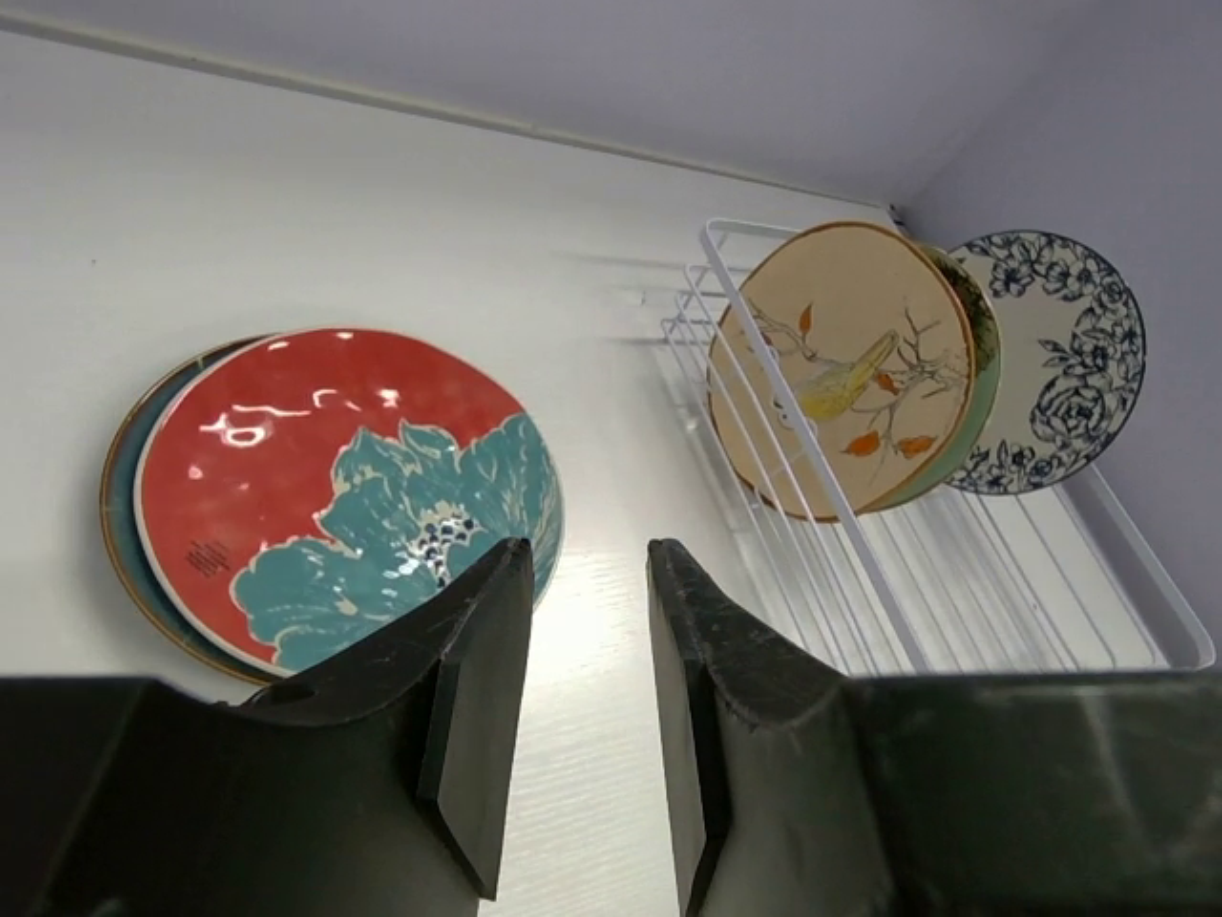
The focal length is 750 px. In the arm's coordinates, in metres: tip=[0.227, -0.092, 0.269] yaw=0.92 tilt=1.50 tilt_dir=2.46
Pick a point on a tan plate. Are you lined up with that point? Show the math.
Tan plate: at (841, 363)
Spot straight below the gripper: (359, 793)
Gap right in the picture: about 0.241 m
Gap up in the picture: about 0.263 m
Picture right, in the arm's axes = (cos(yaw), sin(yaw)) = (cos(0.92), sin(0.92)) = (0.606, 0.796)
Picture up, in the arm's axes = (-sin(yaw), cos(yaw)) = (-0.796, 0.606)
Move = gap right * picture right + gap up * picture up = 0.241 * (0.606, 0.796) + 0.263 * (-0.796, 0.606) = (-0.063, 0.351) m
Target = tip + move = (0.227, -0.092) + (-0.063, 0.351) = (0.164, 0.259) m
Distance to move = sqrt((-0.063)^2 + 0.351^2) = 0.357 m
Lined up (within 0.02 m)? 0.357 >= 0.02, so no
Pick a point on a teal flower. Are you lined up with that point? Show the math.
Teal flower: at (344, 478)
Spot straight below the gripper: (359, 793)
Gap right in the picture: about -0.040 m
Gap up in the picture: about 0.150 m
Picture right, in the arm's axes = (cos(yaw), sin(yaw)) = (cos(0.92), sin(0.92)) = (0.606, 0.796)
Picture up, in the arm's axes = (-sin(yaw), cos(yaw)) = (-0.796, 0.606)
Move = gap right * picture right + gap up * picture up = -0.040 * (0.606, 0.796) + 0.150 * (-0.796, 0.606) = (-0.144, 0.059) m
Target = tip + move = (0.227, -0.092) + (-0.144, 0.059) = (0.083, -0.033) m
Distance to move = sqrt((-0.144)^2 + 0.059^2) = 0.156 m
Lined up (within 0.02 m)? 0.156 >= 0.02, so no
